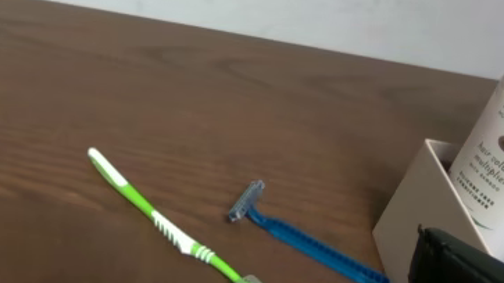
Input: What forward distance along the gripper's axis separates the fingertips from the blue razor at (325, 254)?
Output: ~163 mm
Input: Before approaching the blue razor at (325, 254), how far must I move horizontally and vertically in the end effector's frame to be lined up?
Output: right by 96 mm; down by 165 mm
